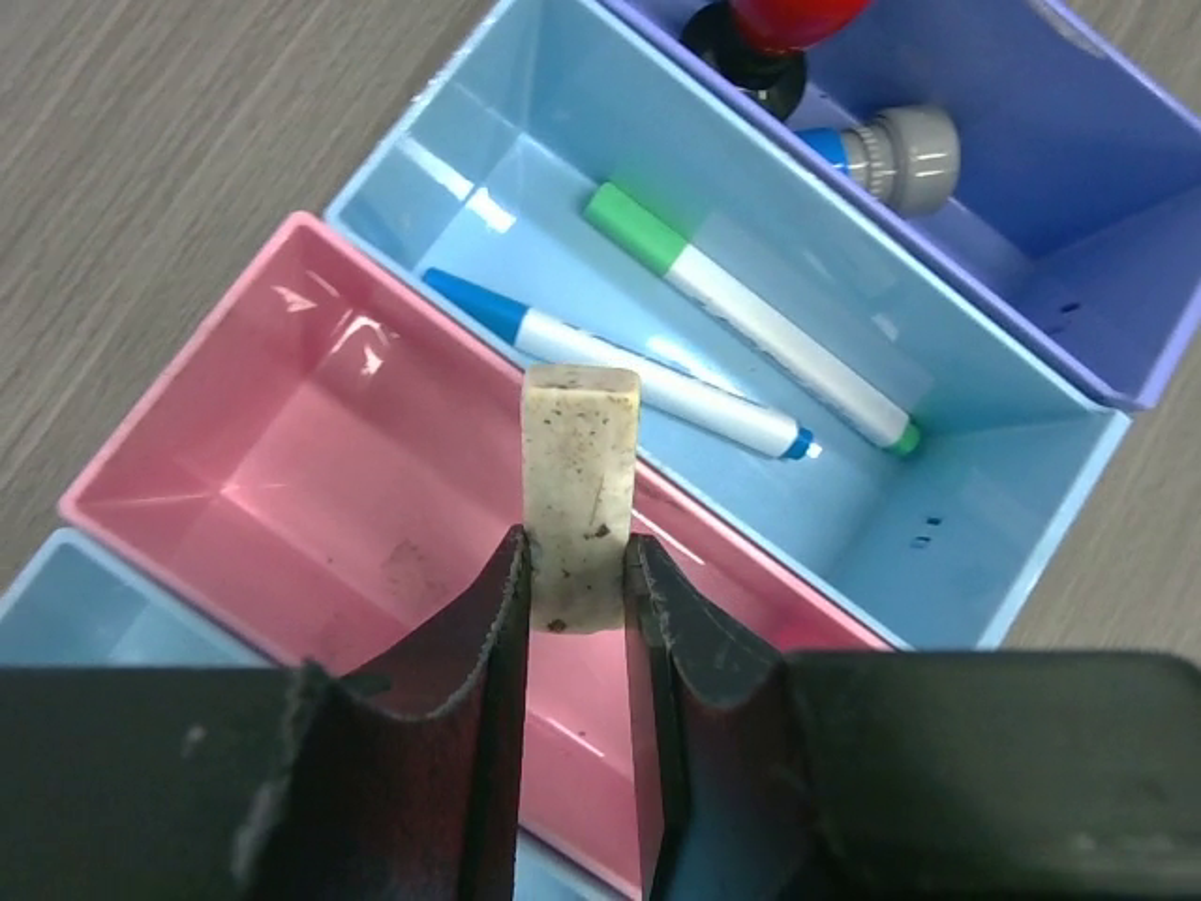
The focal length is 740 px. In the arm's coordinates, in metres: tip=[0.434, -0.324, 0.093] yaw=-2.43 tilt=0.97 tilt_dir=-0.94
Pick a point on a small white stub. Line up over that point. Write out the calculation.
Small white stub: pixel (577, 408)
Going straight down, the gripper lands at: (585, 544)
Gap right in the image ≈ -0.004 m
Gap up in the image ≈ 0.025 m
Image right, in the arm's axes = (cos(yaw), sin(yaw)) = (cos(-2.43), sin(-2.43)) = (-0.757, -0.653)
Image up, in the arm's axes = (-sin(yaw), cos(yaw)) = (0.653, -0.757)
Move = gap right × image right + gap up × image up = -0.004 × (-0.757, -0.653) + 0.025 × (0.653, -0.757) = (0.019, -0.016) m
Goal = tip + move = (0.434, -0.324) + (0.019, -0.016) = (0.453, -0.340) m
Distance to move = √(0.019² + (-0.016)²) = 0.025 m
Lined up to begin with (within 0.02 m)? 0.025 ≥ 0.02, so no
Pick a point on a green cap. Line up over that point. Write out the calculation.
Green cap: pixel (610, 211)
Going straight down, the gripper lands at: (585, 544)
Gap right in the image ≈ 0.013 m
Gap up in the image ≈ 0.095 m
Image right, in the arm's axes = (cos(yaw), sin(yaw)) = (cos(-2.43), sin(-2.43)) = (-0.757, -0.653)
Image up, in the arm's axes = (-sin(yaw), cos(yaw)) = (0.653, -0.757)
Move = gap right × image right + gap up × image up = 0.013 × (-0.757, -0.653) + 0.095 × (0.653, -0.757) = (0.052, -0.080) m
Goal = tip + move = (0.434, -0.324) + (0.052, -0.080) = (0.486, -0.404) m
Distance to move = √(0.052² + (-0.080)²) = 0.095 m
Lined up to begin with (within 0.02 m)? 0.095 ≥ 0.02, so no
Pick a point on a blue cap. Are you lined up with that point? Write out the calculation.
Blue cap: pixel (490, 308)
Going straight down, the gripper lands at: (585, 544)
Gap right in the image ≈ -0.021 m
Gap up in the image ≈ 0.064 m
Image right, in the arm's axes = (cos(yaw), sin(yaw)) = (cos(-2.43), sin(-2.43)) = (-0.757, -0.653)
Image up, in the arm's axes = (-sin(yaw), cos(yaw)) = (0.653, -0.757)
Move = gap right × image right + gap up × image up = -0.021 × (-0.757, -0.653) + 0.064 × (0.653, -0.757) = (0.058, -0.035) m
Goal = tip + move = (0.434, -0.324) + (0.058, -0.035) = (0.492, -0.359) m
Distance to move = √(0.058² + (-0.035)²) = 0.068 m
Lined up (within 0.02 m)? 0.068 ≥ 0.02, so no
